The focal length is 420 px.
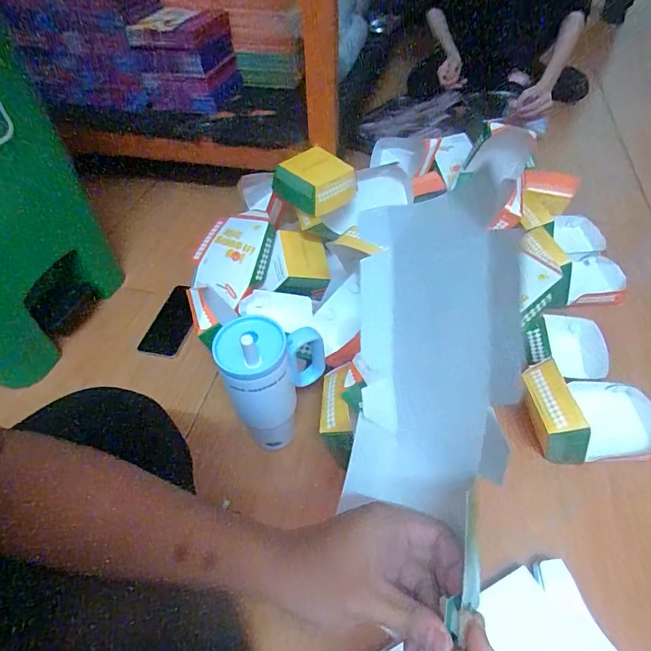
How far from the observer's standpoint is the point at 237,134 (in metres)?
0.878

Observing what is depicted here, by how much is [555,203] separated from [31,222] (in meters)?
0.920

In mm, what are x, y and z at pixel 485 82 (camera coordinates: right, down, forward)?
(415, -628, 1086)

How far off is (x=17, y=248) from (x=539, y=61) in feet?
4.097

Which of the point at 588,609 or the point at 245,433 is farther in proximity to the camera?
the point at 245,433

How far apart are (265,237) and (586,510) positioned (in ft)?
1.904

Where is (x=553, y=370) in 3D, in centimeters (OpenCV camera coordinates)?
(29.5, 5.8, 54.1)

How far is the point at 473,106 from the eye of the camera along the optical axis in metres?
1.132

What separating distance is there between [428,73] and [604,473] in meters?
0.954

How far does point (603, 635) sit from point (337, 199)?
0.631 meters

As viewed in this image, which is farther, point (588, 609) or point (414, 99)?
point (414, 99)

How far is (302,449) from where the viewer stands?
63.5 centimetres

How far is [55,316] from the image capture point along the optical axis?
2.543 ft

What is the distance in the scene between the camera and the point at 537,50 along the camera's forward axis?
1.059 meters

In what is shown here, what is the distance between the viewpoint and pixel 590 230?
30.77 inches

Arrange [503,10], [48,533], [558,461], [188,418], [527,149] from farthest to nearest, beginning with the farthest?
[503,10]
[527,149]
[188,418]
[558,461]
[48,533]

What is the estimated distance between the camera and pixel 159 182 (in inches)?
43.39

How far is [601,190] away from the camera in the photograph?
35.79 inches

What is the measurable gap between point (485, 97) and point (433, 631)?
4.038 feet

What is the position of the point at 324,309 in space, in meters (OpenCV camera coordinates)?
(-0.002, -0.025, 0.666)

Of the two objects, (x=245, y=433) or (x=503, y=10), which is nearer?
(x=245, y=433)

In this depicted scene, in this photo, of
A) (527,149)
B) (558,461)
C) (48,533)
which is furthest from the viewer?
(527,149)

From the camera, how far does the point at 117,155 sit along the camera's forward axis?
3.480 ft
